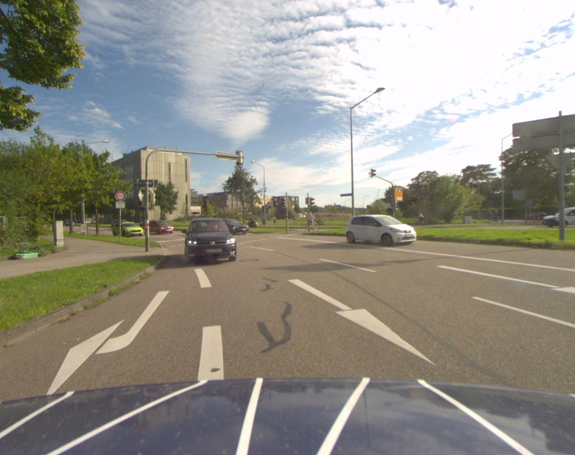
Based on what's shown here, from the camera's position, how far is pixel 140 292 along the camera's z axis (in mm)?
7465

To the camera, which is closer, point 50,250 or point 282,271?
point 282,271

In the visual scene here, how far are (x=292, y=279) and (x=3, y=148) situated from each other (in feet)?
88.2

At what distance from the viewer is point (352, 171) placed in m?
24.5

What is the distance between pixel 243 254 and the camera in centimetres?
1434

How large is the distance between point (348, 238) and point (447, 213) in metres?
33.1

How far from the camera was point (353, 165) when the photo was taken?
24.5 meters

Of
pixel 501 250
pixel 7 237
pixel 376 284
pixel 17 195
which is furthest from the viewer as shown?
pixel 17 195

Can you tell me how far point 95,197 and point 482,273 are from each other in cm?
2809

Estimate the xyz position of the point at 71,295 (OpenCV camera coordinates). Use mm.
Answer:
(-4747, 1498, 6533)

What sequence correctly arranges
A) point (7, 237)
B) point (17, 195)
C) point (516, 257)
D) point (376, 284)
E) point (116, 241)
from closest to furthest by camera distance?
point (376, 284)
point (516, 257)
point (7, 237)
point (17, 195)
point (116, 241)

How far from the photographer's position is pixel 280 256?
13.4 meters

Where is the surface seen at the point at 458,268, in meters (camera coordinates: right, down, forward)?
(4.87, 1.15, 9.58)

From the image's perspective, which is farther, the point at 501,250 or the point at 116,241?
the point at 116,241

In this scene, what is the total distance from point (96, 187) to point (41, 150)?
237 inches

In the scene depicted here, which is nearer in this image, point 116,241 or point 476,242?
point 476,242

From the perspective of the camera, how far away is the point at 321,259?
40.2 ft

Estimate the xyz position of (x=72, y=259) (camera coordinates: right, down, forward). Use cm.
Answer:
(-954, 139, 1314)

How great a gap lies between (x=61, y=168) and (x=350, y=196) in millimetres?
23952

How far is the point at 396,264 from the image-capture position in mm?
10711

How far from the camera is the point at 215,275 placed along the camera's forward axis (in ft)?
30.9

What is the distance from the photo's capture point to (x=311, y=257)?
42.2 ft

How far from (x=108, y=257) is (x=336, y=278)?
1067cm
